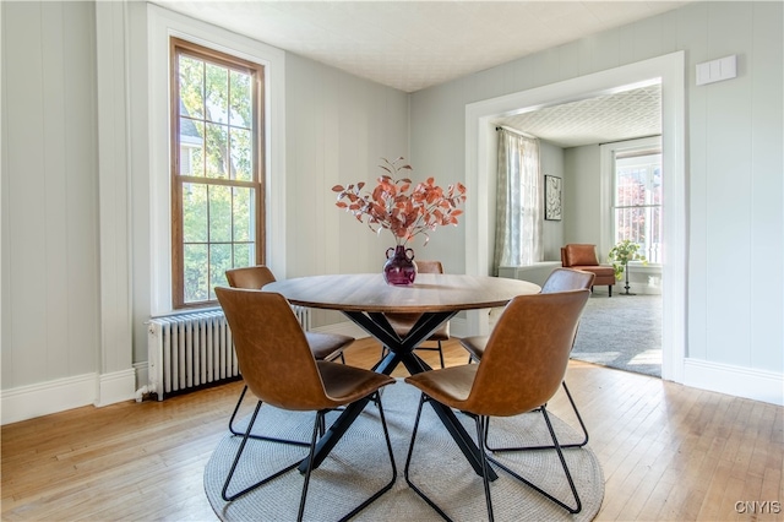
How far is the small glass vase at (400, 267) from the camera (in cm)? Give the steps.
Edges: (400, 245), (400, 285)
Actual size ≈ 21.6 cm
Size in the image = 285 - 245 = 40 px
Focal length ≈ 420 px
Distance from the camera = focal length × actual size / size in the image = 420 × 21.6 / 40 = 226.8 cm
